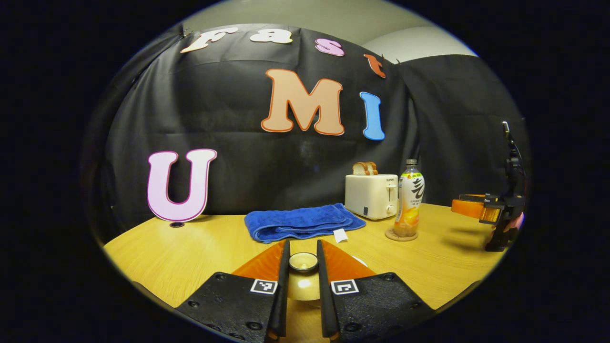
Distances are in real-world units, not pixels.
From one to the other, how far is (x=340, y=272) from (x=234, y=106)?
58.8 centimetres

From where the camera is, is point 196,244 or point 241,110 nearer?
point 196,244

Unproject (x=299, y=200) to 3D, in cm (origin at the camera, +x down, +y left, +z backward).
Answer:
(11.8, 1.5, -59.0)

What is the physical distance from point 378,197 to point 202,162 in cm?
59.4

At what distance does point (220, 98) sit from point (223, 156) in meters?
0.25

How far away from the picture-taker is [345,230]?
369mm

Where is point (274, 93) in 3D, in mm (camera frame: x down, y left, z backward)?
(-348, 108, -494)

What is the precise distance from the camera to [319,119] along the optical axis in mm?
566

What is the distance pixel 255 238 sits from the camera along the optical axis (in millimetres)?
307

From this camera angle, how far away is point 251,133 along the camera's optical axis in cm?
50.0

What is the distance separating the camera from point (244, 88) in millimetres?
464

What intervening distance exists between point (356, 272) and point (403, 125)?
0.97 m

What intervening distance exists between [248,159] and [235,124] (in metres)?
0.16

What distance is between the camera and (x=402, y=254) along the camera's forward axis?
20.3 centimetres

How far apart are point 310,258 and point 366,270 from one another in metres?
0.05

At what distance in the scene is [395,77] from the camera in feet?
2.51

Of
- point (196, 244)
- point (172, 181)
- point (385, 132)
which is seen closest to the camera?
point (196, 244)

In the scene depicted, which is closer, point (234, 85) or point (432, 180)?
point (234, 85)

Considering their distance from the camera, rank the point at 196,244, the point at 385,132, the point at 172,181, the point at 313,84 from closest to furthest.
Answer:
the point at 196,244
the point at 172,181
the point at 313,84
the point at 385,132

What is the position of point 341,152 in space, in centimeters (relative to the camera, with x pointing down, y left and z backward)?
(-10.4, -16.1, -62.6)

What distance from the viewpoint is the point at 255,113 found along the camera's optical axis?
491 millimetres

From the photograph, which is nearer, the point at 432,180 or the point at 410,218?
the point at 410,218

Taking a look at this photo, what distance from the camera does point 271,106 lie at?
0.50m
